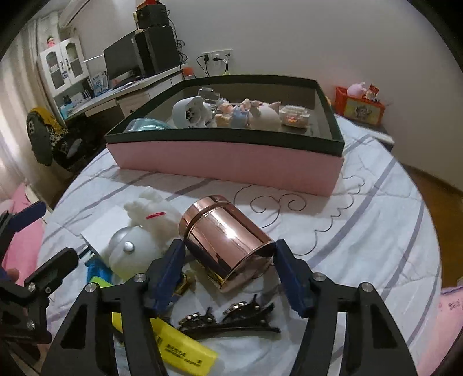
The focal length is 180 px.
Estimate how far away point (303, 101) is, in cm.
26.9
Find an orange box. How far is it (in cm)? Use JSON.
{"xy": [362, 110], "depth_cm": 75.3}
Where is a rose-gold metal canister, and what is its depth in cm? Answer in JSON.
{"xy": [219, 235], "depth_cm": 9.8}
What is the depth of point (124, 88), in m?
0.866
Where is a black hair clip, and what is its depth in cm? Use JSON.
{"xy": [242, 316], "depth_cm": 9.1}
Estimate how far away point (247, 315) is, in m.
0.091
